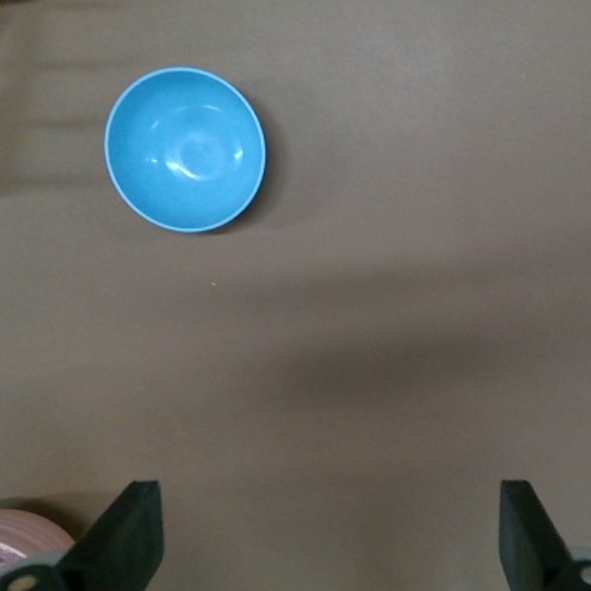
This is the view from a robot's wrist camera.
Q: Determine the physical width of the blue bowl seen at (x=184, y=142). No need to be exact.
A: The blue bowl seen at (x=184, y=142): about 5 in.
